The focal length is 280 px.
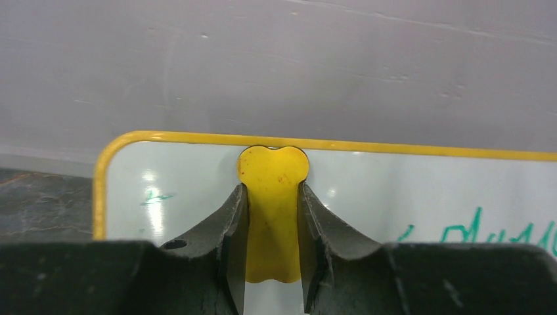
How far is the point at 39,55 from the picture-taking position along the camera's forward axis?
25.8cm

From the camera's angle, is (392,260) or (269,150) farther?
(269,150)

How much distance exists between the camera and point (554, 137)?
0.972ft

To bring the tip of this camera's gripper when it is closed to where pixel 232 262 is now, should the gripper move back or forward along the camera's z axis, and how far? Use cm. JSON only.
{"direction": "back", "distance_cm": 7.1}

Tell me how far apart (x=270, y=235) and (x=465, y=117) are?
24.9cm

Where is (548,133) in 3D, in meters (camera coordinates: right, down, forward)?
(0.281, -0.026, 0.292)

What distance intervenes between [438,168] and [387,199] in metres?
0.038

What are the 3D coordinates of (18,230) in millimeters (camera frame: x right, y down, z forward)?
(-284, 79, 309)

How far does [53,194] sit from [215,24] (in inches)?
11.37

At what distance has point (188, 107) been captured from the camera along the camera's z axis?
29.6cm

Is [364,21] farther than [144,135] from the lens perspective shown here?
Yes

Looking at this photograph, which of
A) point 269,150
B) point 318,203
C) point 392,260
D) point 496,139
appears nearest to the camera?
point 392,260

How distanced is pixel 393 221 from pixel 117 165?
16.5 cm

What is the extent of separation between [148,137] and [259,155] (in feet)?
0.207

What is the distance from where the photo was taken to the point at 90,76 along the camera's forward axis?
0.273 m

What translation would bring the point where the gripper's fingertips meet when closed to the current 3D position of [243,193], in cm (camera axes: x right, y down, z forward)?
(-1.4, -0.1, -2.2)

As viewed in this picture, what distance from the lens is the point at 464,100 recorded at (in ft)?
0.874

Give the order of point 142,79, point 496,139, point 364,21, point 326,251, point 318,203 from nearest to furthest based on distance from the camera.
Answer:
point 326,251
point 318,203
point 364,21
point 142,79
point 496,139

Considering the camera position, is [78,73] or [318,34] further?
[78,73]

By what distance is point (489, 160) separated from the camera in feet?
0.585

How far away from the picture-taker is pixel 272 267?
0.480 feet

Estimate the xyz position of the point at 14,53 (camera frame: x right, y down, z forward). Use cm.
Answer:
(-23.9, -9.6, 25.8)

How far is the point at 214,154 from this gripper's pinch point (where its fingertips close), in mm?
39

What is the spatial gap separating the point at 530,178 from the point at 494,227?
0.039 metres

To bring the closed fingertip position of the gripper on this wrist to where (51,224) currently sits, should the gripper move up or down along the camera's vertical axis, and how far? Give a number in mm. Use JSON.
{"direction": "down", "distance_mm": 58}

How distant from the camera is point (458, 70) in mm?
243

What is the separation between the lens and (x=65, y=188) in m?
0.346
